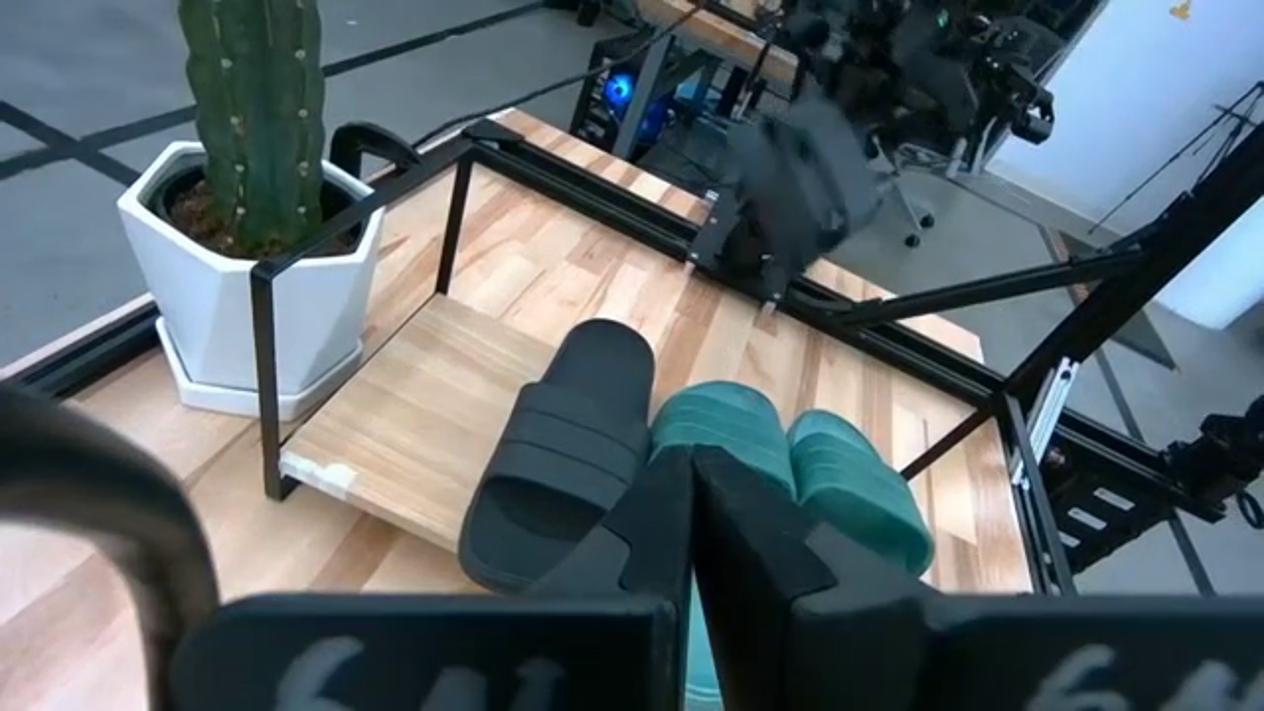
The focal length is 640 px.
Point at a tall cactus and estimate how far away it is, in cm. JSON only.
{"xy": [257, 79], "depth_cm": 33.2}
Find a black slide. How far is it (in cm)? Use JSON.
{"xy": [573, 451], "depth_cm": 38.3}
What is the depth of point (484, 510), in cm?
36.6
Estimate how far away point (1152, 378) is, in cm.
341.1
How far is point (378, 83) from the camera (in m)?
2.887
